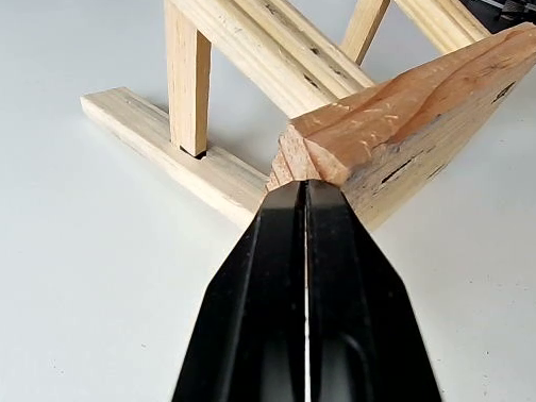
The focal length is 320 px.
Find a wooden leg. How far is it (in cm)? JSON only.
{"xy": [187, 46], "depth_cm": 17.2}
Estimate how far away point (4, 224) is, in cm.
18.4
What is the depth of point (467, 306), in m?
0.210
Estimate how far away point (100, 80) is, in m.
0.294
